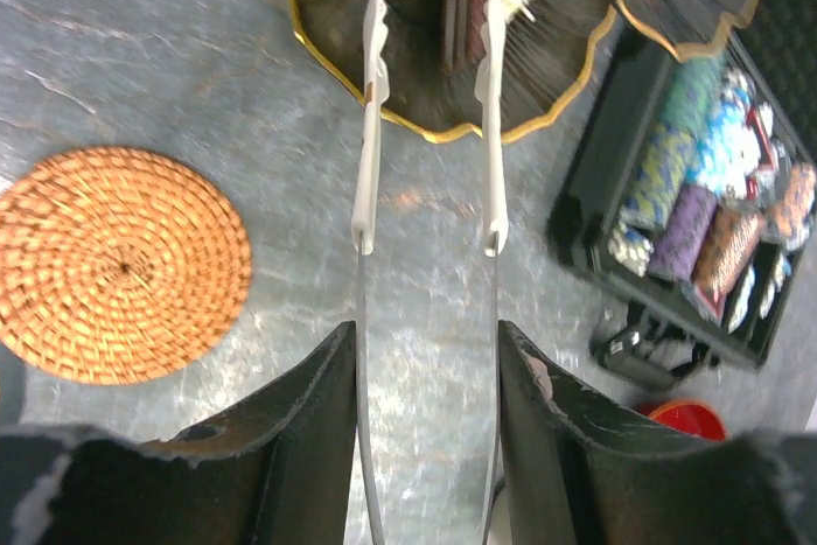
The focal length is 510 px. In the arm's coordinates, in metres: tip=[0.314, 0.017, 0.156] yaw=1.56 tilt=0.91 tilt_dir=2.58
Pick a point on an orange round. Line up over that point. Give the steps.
Orange round: at (111, 271)
Spot straight below the gripper: (274, 269)
Offset right in the image ≈ -0.074 m
Offset up in the image ≈ 0.007 m
Image right, in the arm's axes = (cos(yaw), sin(yaw)) = (cos(1.56), sin(1.56)) = (0.011, 1.000)
Image up, in the arm's axes = (-sin(yaw), cos(yaw)) = (-1.000, 0.011)
Move = offset right * image right + offset up * image up = -0.074 * (0.011, 1.000) + 0.007 * (-1.000, 0.011) = (-0.008, -0.074) m
New position = tip + move = (0.314, 0.017) + (-0.008, -0.074) = (0.306, -0.057) m
Distance to move = sqrt((-0.008)^2 + (-0.074)^2) = 0.074 m
Already lined up (within 0.02 m)? 0.074 >= 0.02, so no
